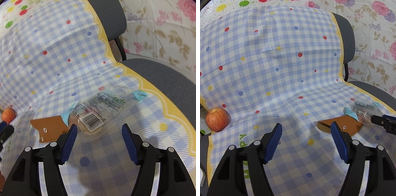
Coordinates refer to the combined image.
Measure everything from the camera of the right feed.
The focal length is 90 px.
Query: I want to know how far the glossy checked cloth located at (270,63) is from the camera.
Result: 254 millimetres
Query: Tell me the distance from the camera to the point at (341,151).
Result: 67 millimetres
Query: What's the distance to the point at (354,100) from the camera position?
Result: 269 millimetres
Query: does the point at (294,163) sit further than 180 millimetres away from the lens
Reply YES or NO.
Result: NO
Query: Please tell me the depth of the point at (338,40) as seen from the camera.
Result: 310 millimetres
